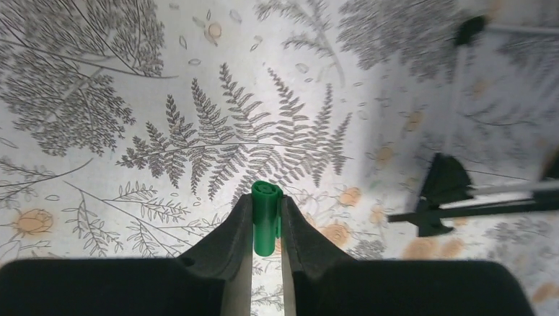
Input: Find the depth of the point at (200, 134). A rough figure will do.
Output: Around 196 mm
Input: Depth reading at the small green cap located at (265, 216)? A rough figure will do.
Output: Around 143 mm
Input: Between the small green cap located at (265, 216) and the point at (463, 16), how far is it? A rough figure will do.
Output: Around 202 mm
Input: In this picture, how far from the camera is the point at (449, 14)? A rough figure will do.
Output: Around 217 mm
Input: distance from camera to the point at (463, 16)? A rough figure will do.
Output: Around 220 mm
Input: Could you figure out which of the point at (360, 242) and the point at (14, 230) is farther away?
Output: The point at (360, 242)
